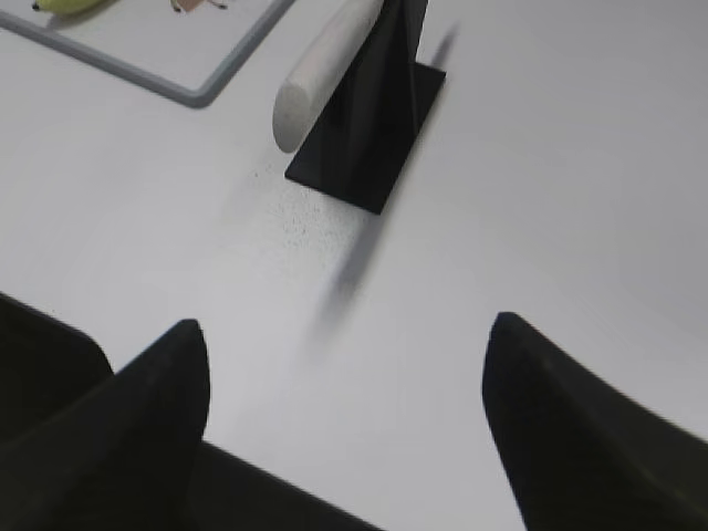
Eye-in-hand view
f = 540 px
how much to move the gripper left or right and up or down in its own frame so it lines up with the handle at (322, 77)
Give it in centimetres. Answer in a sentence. The in-plane displacement from the gripper axis to the handle at (322, 77) amounts to 1.0 cm left and 3.9 cm up.
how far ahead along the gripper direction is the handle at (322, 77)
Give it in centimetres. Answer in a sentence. Measured along the approach axis, the fingertips are short of the handle at (322, 77) by 16.6 cm.
